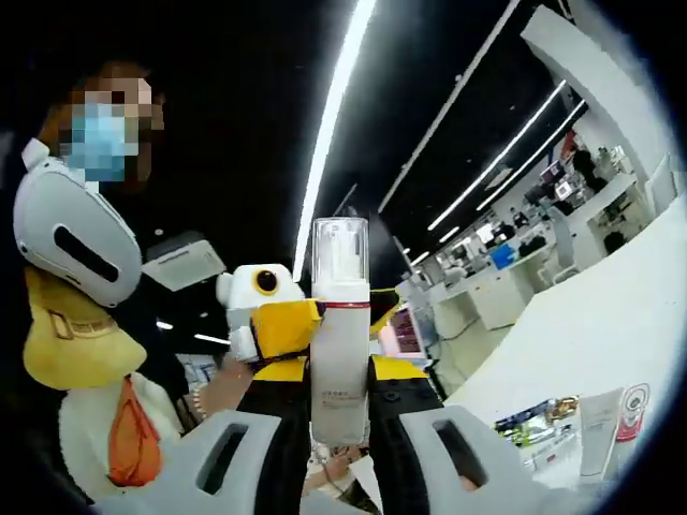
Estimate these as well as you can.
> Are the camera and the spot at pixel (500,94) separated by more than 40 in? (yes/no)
yes
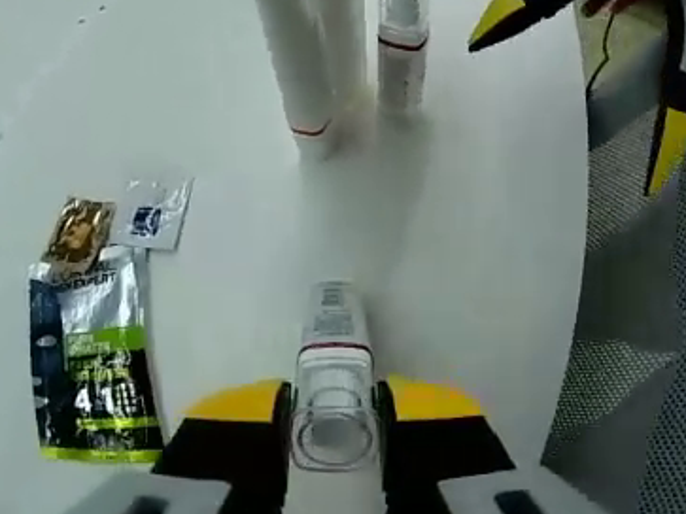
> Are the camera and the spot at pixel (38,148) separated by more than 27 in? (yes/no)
no
